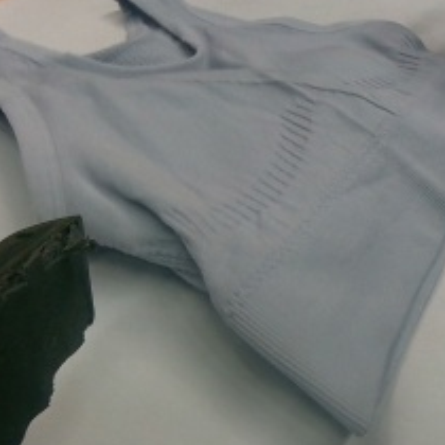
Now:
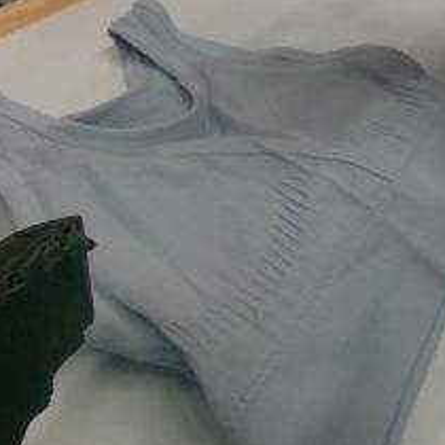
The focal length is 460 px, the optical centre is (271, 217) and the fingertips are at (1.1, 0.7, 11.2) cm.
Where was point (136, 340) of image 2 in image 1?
[132, 228]
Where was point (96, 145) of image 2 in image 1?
[97, 75]
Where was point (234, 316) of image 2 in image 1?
[236, 215]
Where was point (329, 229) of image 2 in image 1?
[334, 151]
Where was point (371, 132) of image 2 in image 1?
[373, 84]
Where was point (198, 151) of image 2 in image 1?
[202, 79]
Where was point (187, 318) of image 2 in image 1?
[188, 208]
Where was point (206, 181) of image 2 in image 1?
[209, 104]
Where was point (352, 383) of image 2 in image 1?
[357, 292]
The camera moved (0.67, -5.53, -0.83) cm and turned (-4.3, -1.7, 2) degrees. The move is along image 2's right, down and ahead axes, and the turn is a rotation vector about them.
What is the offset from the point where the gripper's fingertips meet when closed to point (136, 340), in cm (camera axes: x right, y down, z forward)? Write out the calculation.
Match in image 1: (132, 228)
Lens distortion: small
Without the rotation = (132, 228) rotated by (4.3, 1.7, -2) degrees = (147, 198)
Parallax in y = 198 - 340 = -142 px
Pixels from centre = 198 - 217 = -19 px
Depth = (focal length * move down - pixels from centre * move ahead) / parallax = (460 * (-5.53) - (-19) * (-0.83)) / (-142) = (-2543.8 - 15.77) / (-142) = -2559.57 / (-142) = 18.0 cm
Right of the camera = (x - centre x) * depth / focal length = (136 - 271) * 18.0 / 460 = -5.3 cm
Down from the camera = (y - centre y) * depth / focal length = (340 - 217) * 18.0 / 460 = 4.8 cm
From the fingertips = (right, down, depth) - fingertips = (-5.3, 4.8, 18.0) - (1.1, 0.7, 11.2) = (-6.4, 4.1, 6.8) cm
Is that point where the fingertips would close? no
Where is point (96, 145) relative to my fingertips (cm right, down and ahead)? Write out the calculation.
Match in image 1: (97, 75)
Lens distortion: small
Without the rotation = (97, 75) rotated by (4.3, 1.7, -2) degrees = (103, 44)
Parallax in y = 44 - 145 = -101 px
Pixels from centre = 44 - 217 = -173 px
Depth = (focal length * move down - pixels from centre * move ahead) / parallax = (460 * (-5.53) - (-173) * (-0.83)) / (-101) = (-2543.8 - 143.59) / (-101) = -2687.39 / (-101) = 26.6 cm
Right of the camera = (x - centre x) * depth / focal length = (96 - 271) * 26.6 / 460 = -10.1 cm
Down from the camera = (y - centre y) * depth / focal length = (145 - 217) * 26.6 / 460 = -4.2 cm
From the fingertips = (right, down, depth) - fingertips = (-10.1, -4.2, 26.6) - (1.1, 0.7, 11.2) = (-11.2, -4.9, 15.4) cm
Is that point where the fingertips would close? no
